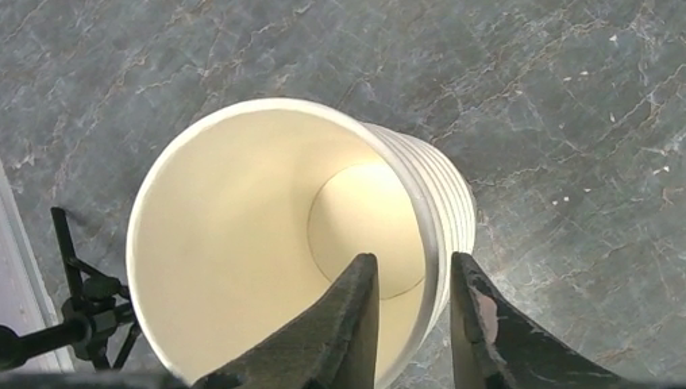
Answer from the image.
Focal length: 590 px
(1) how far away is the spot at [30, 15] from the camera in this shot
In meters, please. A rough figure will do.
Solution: That's 0.48m.
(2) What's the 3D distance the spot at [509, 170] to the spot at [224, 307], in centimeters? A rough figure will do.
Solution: ~22cm
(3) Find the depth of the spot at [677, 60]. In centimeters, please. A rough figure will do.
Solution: 32cm.
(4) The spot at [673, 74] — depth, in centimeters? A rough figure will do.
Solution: Close to 32cm.
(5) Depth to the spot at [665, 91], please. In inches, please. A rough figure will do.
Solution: About 13in.
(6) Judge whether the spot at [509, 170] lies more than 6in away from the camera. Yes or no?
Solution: Yes
